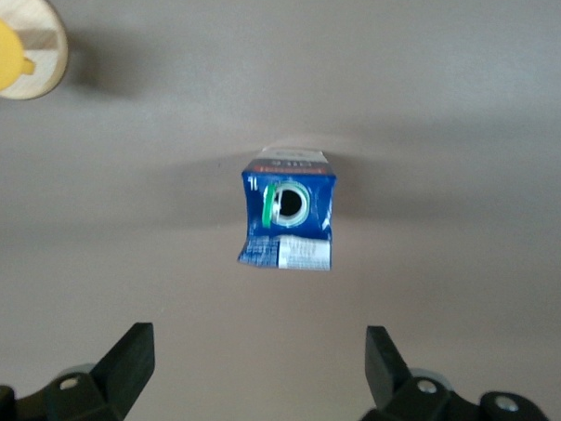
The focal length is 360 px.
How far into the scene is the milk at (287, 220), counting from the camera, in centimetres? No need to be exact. 27 centimetres
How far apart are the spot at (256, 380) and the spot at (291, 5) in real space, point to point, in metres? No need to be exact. 0.51 metres
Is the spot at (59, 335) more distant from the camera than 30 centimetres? yes
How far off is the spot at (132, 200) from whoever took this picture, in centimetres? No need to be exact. 48 centimetres
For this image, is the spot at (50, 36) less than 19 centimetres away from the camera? no
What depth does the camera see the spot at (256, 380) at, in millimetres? 547 millimetres
